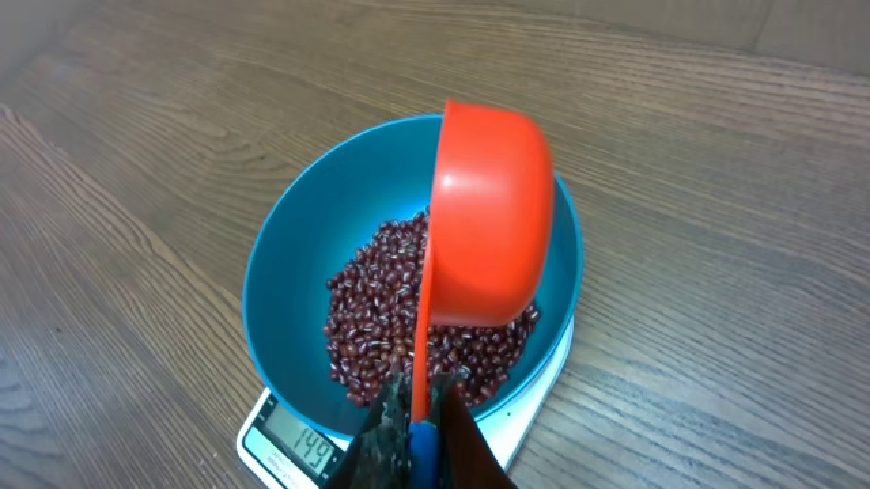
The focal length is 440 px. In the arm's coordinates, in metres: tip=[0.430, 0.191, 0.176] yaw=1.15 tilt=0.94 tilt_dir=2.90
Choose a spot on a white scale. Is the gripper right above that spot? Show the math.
White scale: at (288, 453)
Going straight down, the gripper lands at: (507, 451)
Offset right in the image ≈ -0.131 m
Offset up in the image ≈ -0.002 m
Image right, in the arm's axes = (cos(yaw), sin(yaw)) = (cos(1.15), sin(1.15)) = (0.408, 0.913)
Image up, in the arm's axes = (-sin(yaw), cos(yaw)) = (-0.913, 0.408)
Move = offset right * image right + offset up * image up = -0.131 * (0.408, 0.913) + (-0.002) * (-0.913, 0.408) = (-0.052, -0.120) m
Goal = tip + move = (0.430, 0.191) + (-0.052, -0.120) = (0.378, 0.071) m
Distance to move = sqrt((-0.052)^2 + (-0.120)^2) = 0.131 m
Lined up (within 0.02 m)? 0.131 >= 0.02, so no
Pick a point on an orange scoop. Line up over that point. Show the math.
Orange scoop: at (491, 205)
Going straight down, the gripper lands at: (507, 451)
Offset right in the image ≈ 0.018 m (measured in the arm's xy plane; from this camera angle, the point appears left of the landing spot)
Offset up in the image ≈ 0.034 m
Image right, in the arm's axes = (cos(yaw), sin(yaw)) = (cos(1.15), sin(1.15)) = (0.408, 0.913)
Image up, in the arm's axes = (-sin(yaw), cos(yaw)) = (-0.913, 0.408)
Move = offset right * image right + offset up * image up = 0.018 * (0.408, 0.913) + 0.034 * (-0.913, 0.408) = (-0.024, 0.030) m
Goal = tip + move = (0.430, 0.191) + (-0.024, 0.030) = (0.406, 0.221) m
Distance to move = sqrt((-0.024)^2 + 0.030^2) = 0.038 m
Lined up before the move (within 0.02 m)? 0.038 >= 0.02, so no
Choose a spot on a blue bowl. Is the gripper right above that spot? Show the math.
Blue bowl: at (363, 185)
Going straight down, the gripper lands at: (507, 451)
Offset right in the image ≈ -0.070 m
Offset up in the image ≈ 0.145 m
Image right, in the arm's axes = (cos(yaw), sin(yaw)) = (cos(1.15), sin(1.15)) = (0.408, 0.913)
Image up, in the arm's axes = (-sin(yaw), cos(yaw)) = (-0.913, 0.408)
Move = offset right * image right + offset up * image up = -0.070 * (0.408, 0.913) + 0.145 * (-0.913, 0.408) = (-0.161, -0.005) m
Goal = tip + move = (0.430, 0.191) + (-0.161, -0.005) = (0.269, 0.186) m
Distance to move = sqrt((-0.161)^2 + (-0.005)^2) = 0.161 m
Lined up (within 0.02 m)? 0.161 >= 0.02, so no
